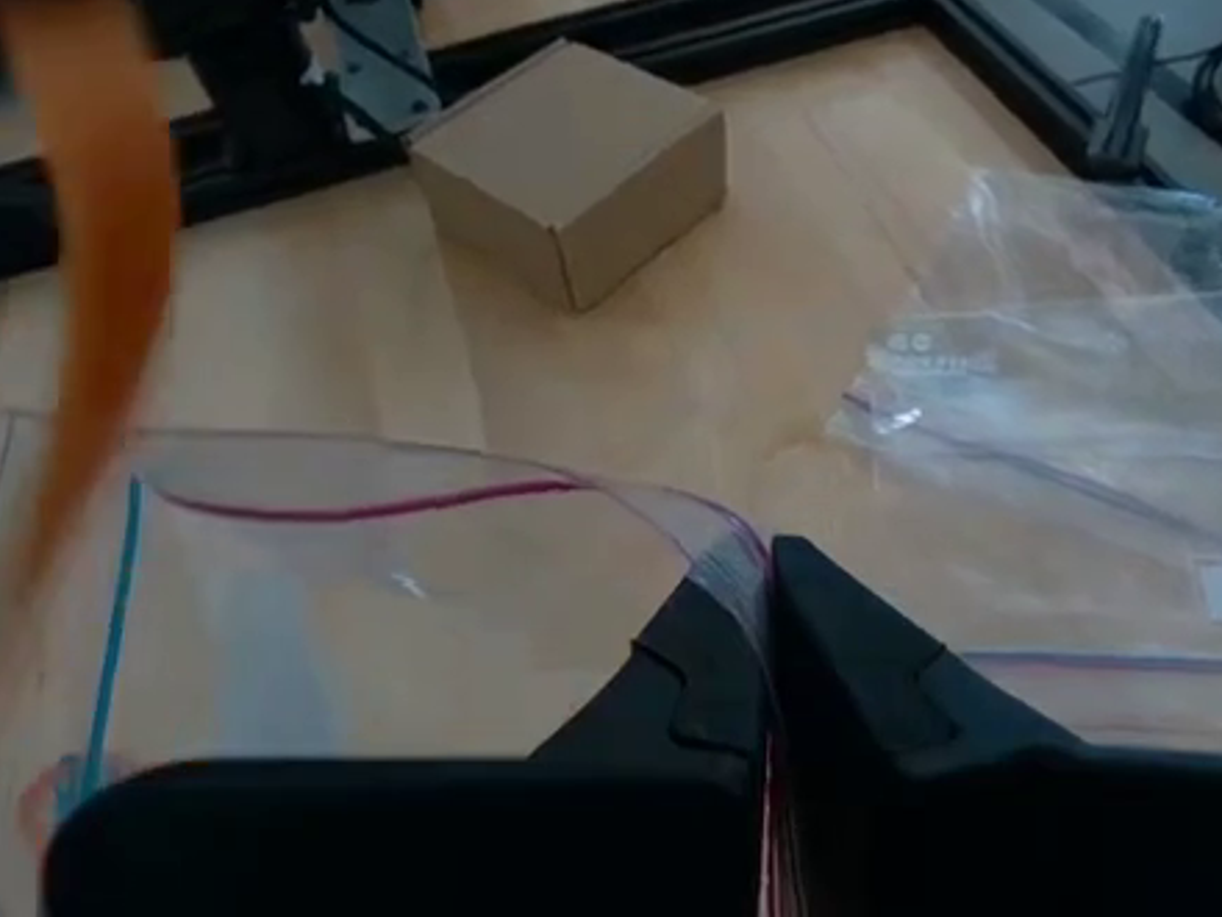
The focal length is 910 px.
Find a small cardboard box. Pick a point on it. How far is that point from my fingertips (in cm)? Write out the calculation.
Where the fingertips would meet: pixel (755, 574), depth ≈ 10.9 cm
Small cardboard box: pixel (570, 168), depth ≈ 38.9 cm
Forward = object depth - fingertip depth = 38.9 - 10.9 = 28.0 cm
Right of the fingertips ≈ -5.2 cm
Down from the fingertips ≈ -12.7 cm
Straight-line distance = √(forward² + right² + down²) = √(28.0² + (-5.2)² + (-12.7)²) = 31.2 cm
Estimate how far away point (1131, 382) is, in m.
0.347
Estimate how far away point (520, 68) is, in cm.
43.8
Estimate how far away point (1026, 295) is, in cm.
38.0
